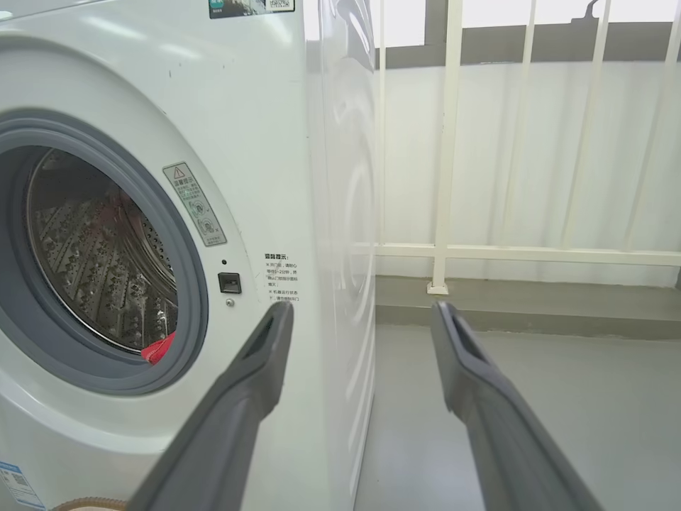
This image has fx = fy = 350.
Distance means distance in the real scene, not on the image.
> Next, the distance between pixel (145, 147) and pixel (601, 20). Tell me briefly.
Close to 117.1 cm.
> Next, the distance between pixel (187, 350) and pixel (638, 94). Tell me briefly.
Close to 128.1 cm.
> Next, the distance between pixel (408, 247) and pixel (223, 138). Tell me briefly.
Close to 90.7 cm.
